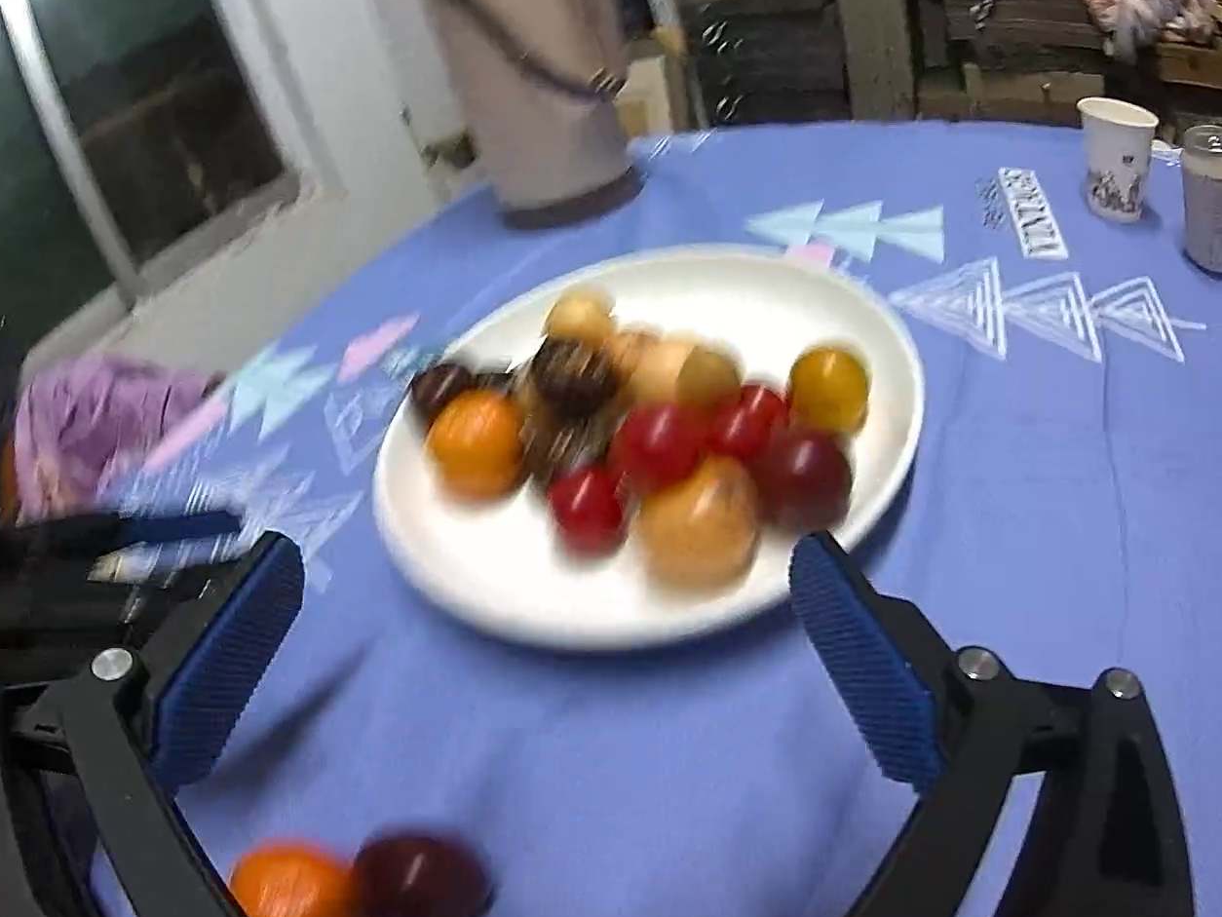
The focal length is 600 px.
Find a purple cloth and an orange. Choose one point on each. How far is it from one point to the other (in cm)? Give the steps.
Purple cloth: at (91, 418), depth ≈ 77.0 cm
Orange: at (475, 439), depth ≈ 26.7 cm
Gap in the image plane ≈ 70.8 cm
Depth gap = 77.0 - 26.7 = 50.3 cm
Total distance = √(gap in the image plane² + depth gap²) = √(70.8² + 50.3²) = 86.8 cm
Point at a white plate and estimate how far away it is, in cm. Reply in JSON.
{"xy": [491, 563], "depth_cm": 24.6}
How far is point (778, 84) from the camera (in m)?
1.25
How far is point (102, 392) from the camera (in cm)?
79.1
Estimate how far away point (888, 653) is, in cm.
7.0
